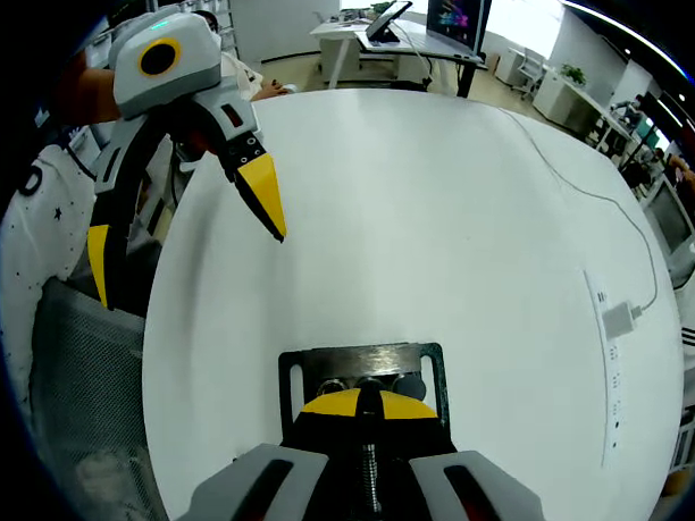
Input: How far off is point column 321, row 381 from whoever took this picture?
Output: 141 millimeters
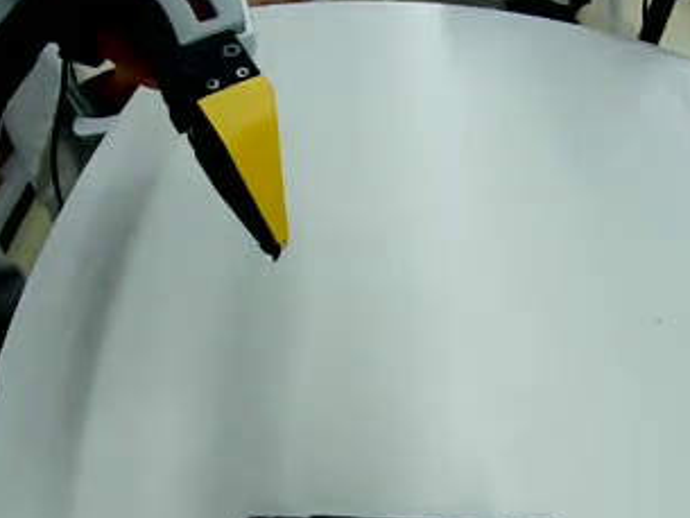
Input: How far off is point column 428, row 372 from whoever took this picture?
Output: 216 millimeters
